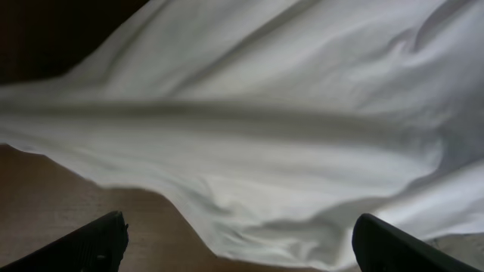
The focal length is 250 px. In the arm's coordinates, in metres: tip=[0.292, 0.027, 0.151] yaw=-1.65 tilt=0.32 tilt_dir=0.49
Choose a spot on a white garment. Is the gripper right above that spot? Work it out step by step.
White garment: pixel (284, 112)
Where the gripper would land: (268, 144)
Offset right in the picture ≈ 0.016 m
Offset up in the picture ≈ 0.033 m
Picture right, in the arm's axes = (cos(yaw), sin(yaw)) = (cos(-1.65), sin(-1.65)) = (-0.079, -0.997)
Picture up, in the arm's axes = (-sin(yaw), cos(yaw)) = (0.997, -0.079)
Move = offset right × picture right + offset up × picture up = 0.016 × (-0.079, -0.997) + 0.033 × (0.997, -0.079) = (0.032, -0.019) m
Goal = tip + move = (0.292, 0.027) + (0.032, -0.019) = (0.324, 0.008) m
Distance to move = √(0.032² + (-0.019)²) = 0.037 m
Lined up (within 0.02 m)? 0.037 ≥ 0.02, so no
